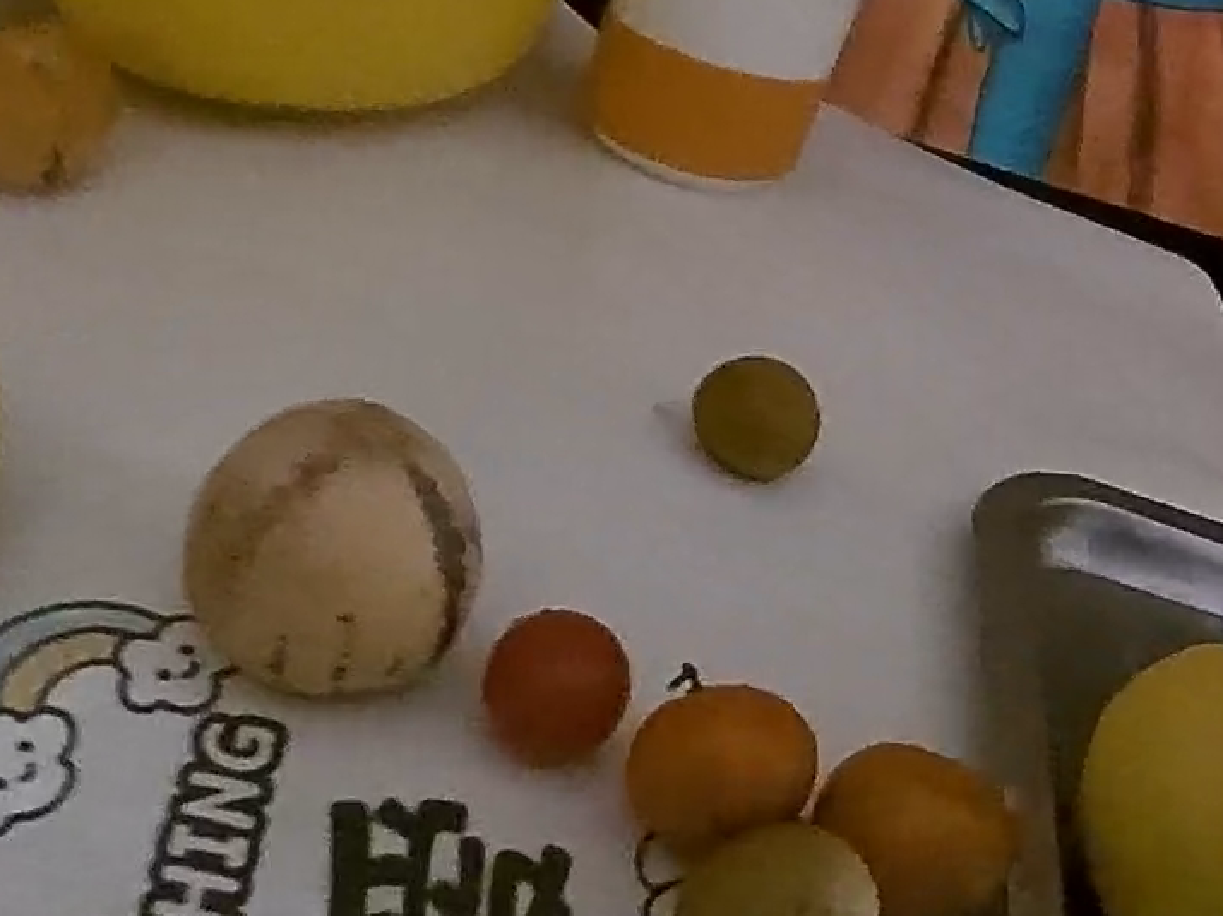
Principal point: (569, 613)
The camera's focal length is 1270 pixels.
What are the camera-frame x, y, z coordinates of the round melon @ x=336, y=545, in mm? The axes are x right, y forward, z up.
(-34, 184, 12)
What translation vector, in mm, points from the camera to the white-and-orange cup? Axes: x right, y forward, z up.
(51, 356, 193)
